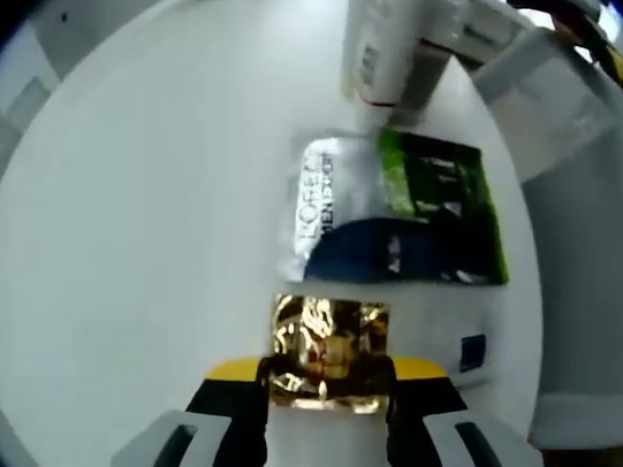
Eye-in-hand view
the flat sachet pack at (397,207) range from camera: 5.9 inches
lens-to-crinkled gold foil sachet at (328,351) distance: 4.6 inches
which farther the spot at pixel (242,135) vs the spot at pixel (342,255): the spot at pixel (242,135)
Euclidean the flat sachet pack at (397,207)–the crinkled gold foil sachet at (328,351): 3.8 inches
